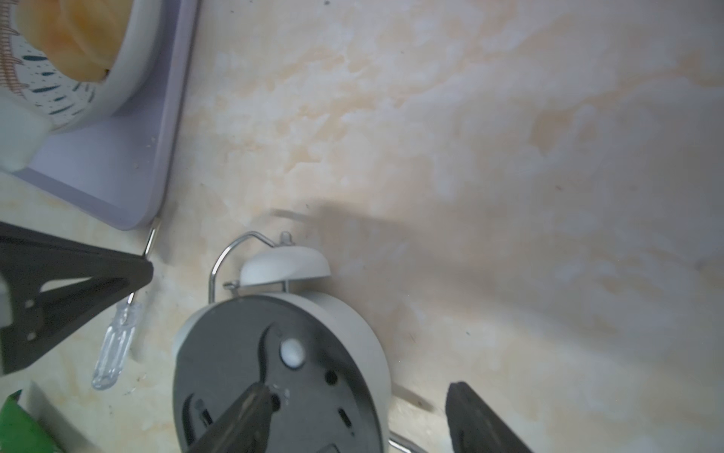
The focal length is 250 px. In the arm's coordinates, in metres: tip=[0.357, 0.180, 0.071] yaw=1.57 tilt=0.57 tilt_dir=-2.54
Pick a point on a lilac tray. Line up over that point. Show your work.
Lilac tray: at (102, 165)
Going straight down, the gripper lands at: (368, 372)
Offset right in the image ≈ -0.267 m
Offset up in the image ≈ 0.113 m
Image right, in the arm's axes = (cos(yaw), sin(yaw)) = (cos(1.57), sin(1.57)) = (0.001, 1.000)
Image up, in the arm's axes = (-sin(yaw), cos(yaw)) = (-1.000, 0.001)
Move = offset right * image right + offset up * image up = -0.267 * (0.001, 1.000) + 0.113 * (-1.000, 0.001) = (-0.113, -0.267) m
Goal = tip + move = (0.357, 0.180) + (-0.113, -0.267) = (0.244, -0.087) m
Distance to move = sqrt((-0.113)^2 + (-0.267)^2) = 0.290 m
Already lined up (within 0.02 m)? 0.290 >= 0.02, so no
